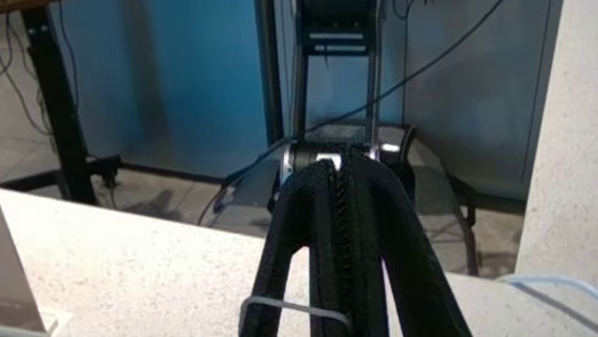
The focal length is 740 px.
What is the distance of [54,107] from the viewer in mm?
1599

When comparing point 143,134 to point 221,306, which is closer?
point 221,306

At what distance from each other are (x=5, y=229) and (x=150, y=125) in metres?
1.490

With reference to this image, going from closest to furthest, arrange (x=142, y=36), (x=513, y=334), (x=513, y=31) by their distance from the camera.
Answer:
1. (x=513, y=334)
2. (x=513, y=31)
3. (x=142, y=36)

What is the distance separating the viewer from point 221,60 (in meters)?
1.768

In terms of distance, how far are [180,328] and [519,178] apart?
133.3 centimetres

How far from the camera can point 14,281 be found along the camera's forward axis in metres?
0.517

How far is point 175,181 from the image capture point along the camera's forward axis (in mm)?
1998

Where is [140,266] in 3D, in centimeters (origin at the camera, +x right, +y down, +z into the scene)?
(-13.2, 8.1, 60.8)

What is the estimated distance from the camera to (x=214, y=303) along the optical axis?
22.44 inches

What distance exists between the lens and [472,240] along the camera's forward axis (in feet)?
4.918

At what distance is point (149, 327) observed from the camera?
1.813ft

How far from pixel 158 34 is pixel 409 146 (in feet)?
2.141

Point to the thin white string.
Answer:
[294,312]

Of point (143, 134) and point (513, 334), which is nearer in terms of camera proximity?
point (513, 334)

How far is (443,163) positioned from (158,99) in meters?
0.732

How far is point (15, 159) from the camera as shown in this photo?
2.232 meters

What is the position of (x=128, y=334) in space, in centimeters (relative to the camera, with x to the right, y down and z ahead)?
(-12.8, 12.4, 54.7)
